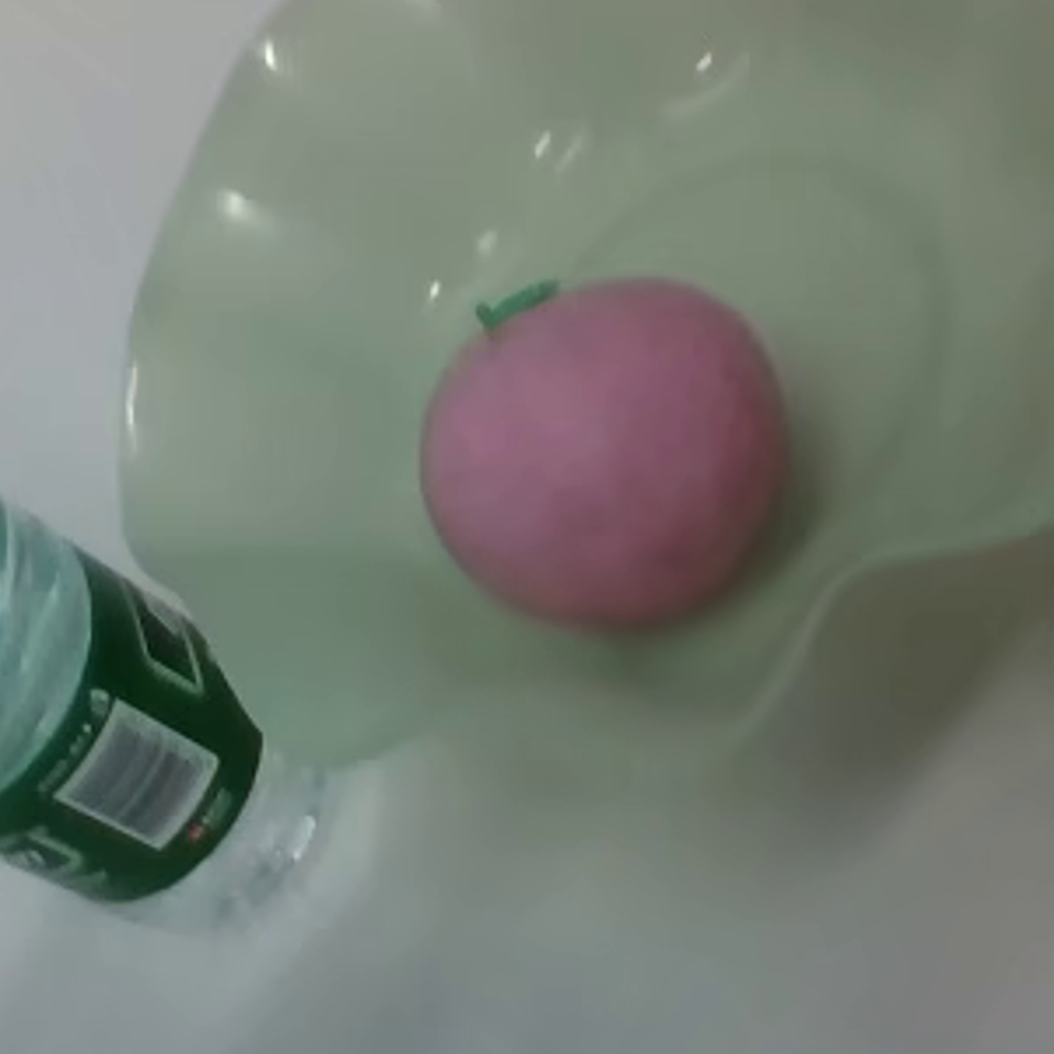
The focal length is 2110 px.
### Quick one: is the peach @ (604, 446) under 3cm wide?
A: Yes
B: No
B

### Compute the norm of the vector from the peach @ (604, 446) to the green fruit plate @ (919, 75).
A: 3cm
B: 23cm
C: 5cm
D: 11cm
D

